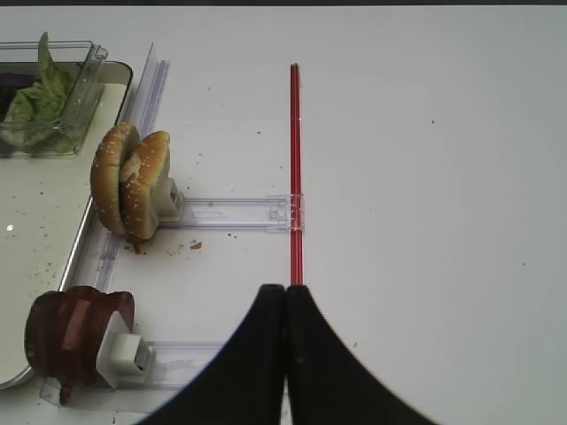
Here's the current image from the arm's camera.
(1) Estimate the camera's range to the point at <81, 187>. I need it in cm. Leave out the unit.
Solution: 41.8
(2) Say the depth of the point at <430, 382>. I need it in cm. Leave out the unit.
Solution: 31.2
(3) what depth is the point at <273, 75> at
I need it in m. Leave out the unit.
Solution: 0.523
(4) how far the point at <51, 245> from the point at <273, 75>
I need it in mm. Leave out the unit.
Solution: 304
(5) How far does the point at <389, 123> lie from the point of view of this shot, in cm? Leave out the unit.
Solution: 47.1
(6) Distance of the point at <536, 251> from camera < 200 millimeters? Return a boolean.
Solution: False
